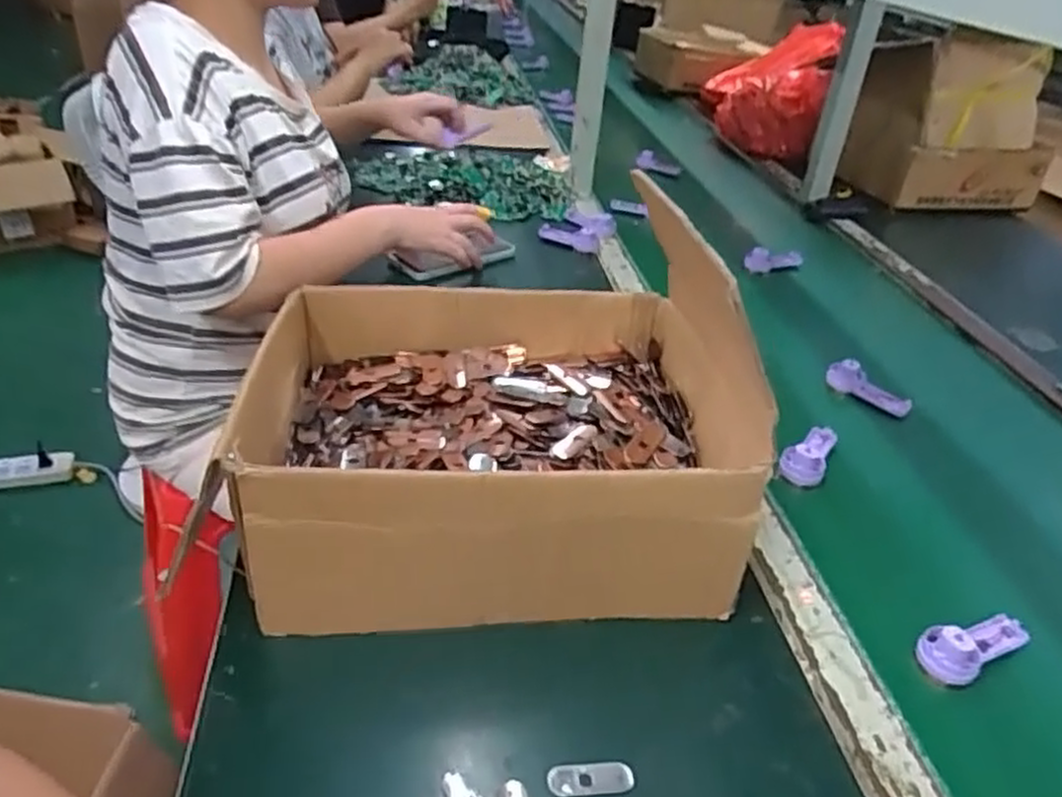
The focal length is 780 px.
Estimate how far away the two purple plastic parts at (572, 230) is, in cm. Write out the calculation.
Edge pixels: (538, 229), (613, 234)
Actual size ≈ 11.5 cm
Apparent size = √((613 - 538)² + (234 - 229)²) = 75 px
Depth = focal length · actual size / apparent size = 780 · 11.5 / 75 = 119.6 cm
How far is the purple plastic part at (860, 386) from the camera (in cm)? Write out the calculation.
Edge pixels: (827, 368), (912, 405)
Actual size ≈ 10.4 cm
Apparent size = √((912 - 827)² + (405 - 368)²) = 93 px
Depth = focal length · actual size / apparent size = 780 · 10.4 / 93 = 87.2 cm
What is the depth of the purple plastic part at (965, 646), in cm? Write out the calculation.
Edge pixels: (926, 674), (1008, 616)
Actual size ≈ 7.4 cm
Apparent size = √((1008 - 926)² + (674 - 616)²) = 100 px
Depth = focal length · actual size / apparent size = 780 · 7.4 / 100 = 57.7 cm
